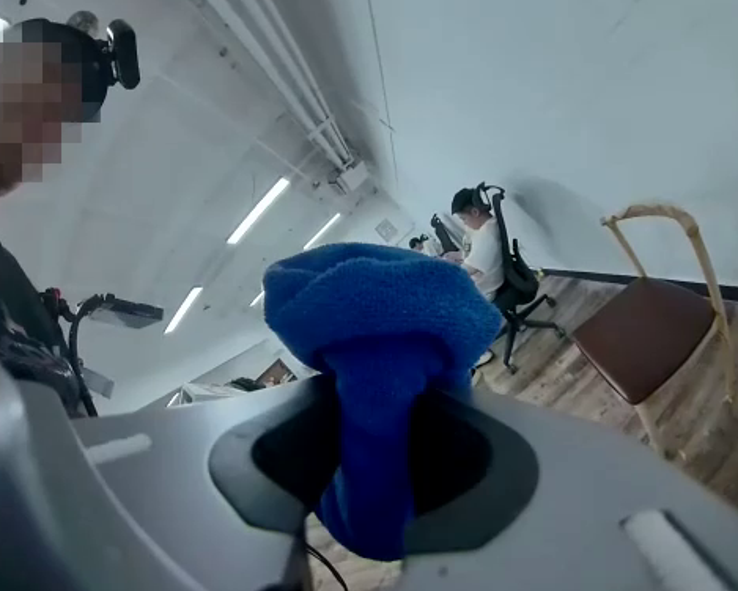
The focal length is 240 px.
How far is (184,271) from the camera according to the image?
3472 millimetres

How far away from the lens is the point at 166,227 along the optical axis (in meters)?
2.65

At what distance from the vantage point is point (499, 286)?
136.6 cm

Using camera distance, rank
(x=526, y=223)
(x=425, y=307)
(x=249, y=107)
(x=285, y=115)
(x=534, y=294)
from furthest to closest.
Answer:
(x=285, y=115)
(x=249, y=107)
(x=526, y=223)
(x=534, y=294)
(x=425, y=307)

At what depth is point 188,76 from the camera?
4.684ft

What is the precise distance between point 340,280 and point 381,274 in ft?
0.05

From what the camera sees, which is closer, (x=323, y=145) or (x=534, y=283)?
(x=534, y=283)

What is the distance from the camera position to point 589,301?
120.9 centimetres

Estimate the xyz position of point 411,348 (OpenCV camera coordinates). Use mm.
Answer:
(15, 20, 87)

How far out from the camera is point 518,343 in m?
1.58

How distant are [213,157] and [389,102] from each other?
230.1 cm

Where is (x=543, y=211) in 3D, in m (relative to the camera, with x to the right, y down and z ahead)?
(1.146, -0.523, 1.279)

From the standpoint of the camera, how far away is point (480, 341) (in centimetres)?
9.0

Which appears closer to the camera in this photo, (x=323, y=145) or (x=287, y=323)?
(x=287, y=323)

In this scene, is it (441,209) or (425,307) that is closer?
(425,307)

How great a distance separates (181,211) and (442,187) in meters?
3.42

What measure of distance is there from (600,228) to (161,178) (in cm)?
404.8

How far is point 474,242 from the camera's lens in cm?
136.6

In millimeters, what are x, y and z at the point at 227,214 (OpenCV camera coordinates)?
(-2243, -1218, 3316)

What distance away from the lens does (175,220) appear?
2.70 metres

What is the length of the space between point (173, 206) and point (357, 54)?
2.88 metres

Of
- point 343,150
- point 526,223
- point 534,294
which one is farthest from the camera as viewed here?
point 343,150

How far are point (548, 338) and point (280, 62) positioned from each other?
287.3 cm
